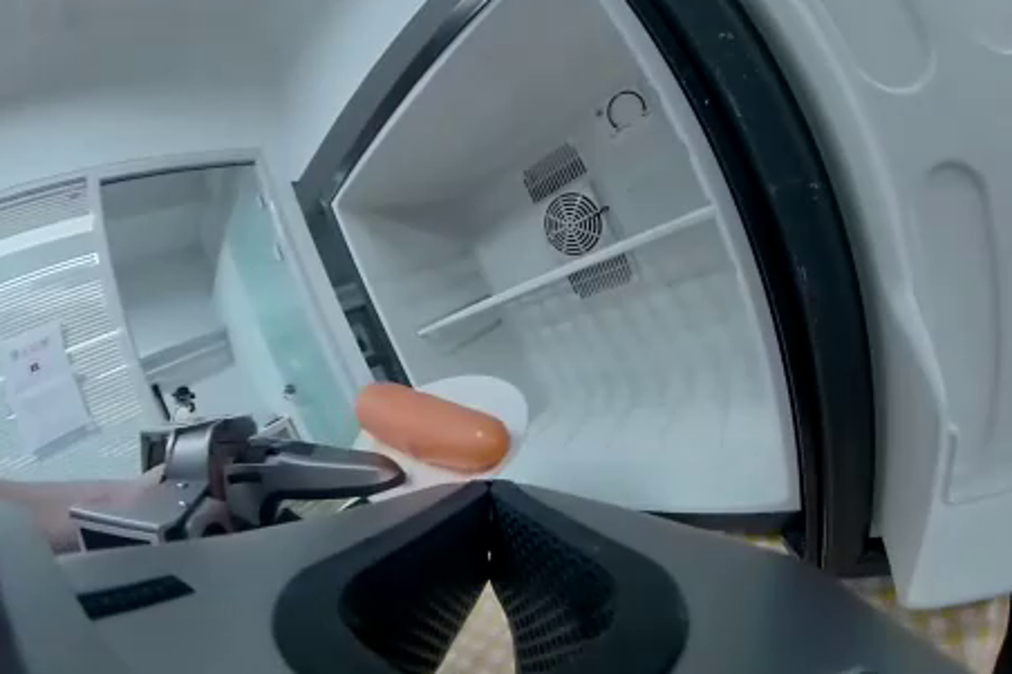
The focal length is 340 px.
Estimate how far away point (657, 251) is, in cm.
36.8
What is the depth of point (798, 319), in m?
0.11
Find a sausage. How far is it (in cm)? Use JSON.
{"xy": [439, 433], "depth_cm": 18.3}
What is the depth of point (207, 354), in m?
2.61
